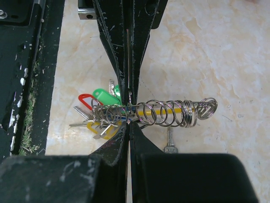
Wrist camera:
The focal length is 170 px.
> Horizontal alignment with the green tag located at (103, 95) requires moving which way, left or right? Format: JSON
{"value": "left"}
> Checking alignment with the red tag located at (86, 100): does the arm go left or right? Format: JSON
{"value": "left"}
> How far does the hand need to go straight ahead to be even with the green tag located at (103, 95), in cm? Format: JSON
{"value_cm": 9.5}
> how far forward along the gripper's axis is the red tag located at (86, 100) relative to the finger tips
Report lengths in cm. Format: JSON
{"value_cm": 8.6}
